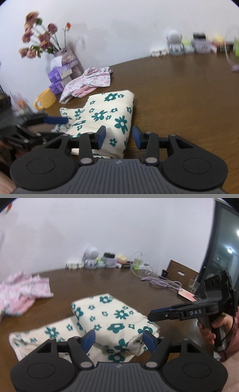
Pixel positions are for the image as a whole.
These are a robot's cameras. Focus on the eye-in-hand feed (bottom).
Input: As seen in the photo, which lies farther from the camera: the folded floral cloth located at (113, 317) or the brown table located at (104, 281)?
Output: The brown table.
Input: ok so the surface at (28, 318) and the surface at (146, 295), which one is further away from the camera in this shot
Output: The surface at (146, 295).
Input: Range to the surface at (157, 242)?
Output: Around 45.6 in.
Input: Checking: how far is the surface at (96, 324) from my camera right now?
Output: Around 7.4 in.
Input: Need depth of the surface at (142, 231) from the camera.
Output: Around 34.4 in.
Input: Depth estimate for the surface at (26, 315), please.
Output: Around 8.4 in.
Input: Say the depth of the surface at (190, 256).
Output: Around 47.5 in.
